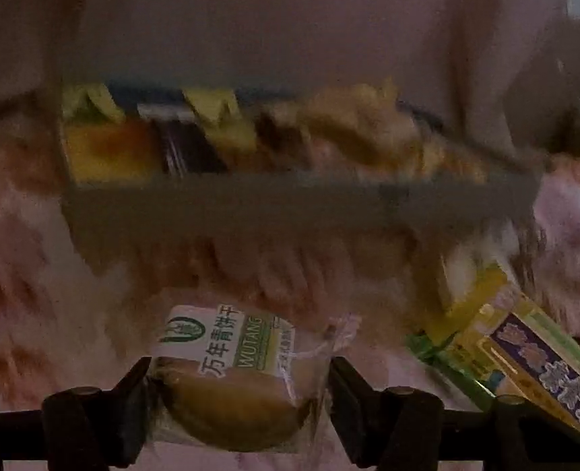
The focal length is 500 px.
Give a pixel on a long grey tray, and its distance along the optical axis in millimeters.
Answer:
(292,203), 267 millimeters

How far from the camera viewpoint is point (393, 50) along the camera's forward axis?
63.8 cm

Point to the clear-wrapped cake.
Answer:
(238, 381)

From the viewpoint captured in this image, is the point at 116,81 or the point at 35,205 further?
the point at 116,81

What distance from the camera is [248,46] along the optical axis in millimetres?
539

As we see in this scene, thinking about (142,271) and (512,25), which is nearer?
(142,271)

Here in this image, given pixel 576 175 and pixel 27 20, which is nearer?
pixel 27 20

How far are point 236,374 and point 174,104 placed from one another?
373 millimetres

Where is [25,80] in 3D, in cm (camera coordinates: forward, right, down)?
(37.1, -22.0, -13.3)

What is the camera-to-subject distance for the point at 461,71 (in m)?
0.732

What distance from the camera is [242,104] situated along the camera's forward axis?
0.488 meters

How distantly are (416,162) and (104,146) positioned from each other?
22.1cm

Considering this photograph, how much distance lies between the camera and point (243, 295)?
0.310 metres

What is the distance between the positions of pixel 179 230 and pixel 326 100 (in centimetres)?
19.1

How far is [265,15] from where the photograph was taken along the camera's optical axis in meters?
0.531

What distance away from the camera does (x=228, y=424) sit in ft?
0.404

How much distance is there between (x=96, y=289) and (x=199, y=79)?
0.319 m

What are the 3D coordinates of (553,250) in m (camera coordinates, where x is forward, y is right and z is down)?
(0.422, 0.244, 0.012)

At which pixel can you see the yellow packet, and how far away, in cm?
[541,371], 17.9 cm

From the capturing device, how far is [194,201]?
0.242 meters
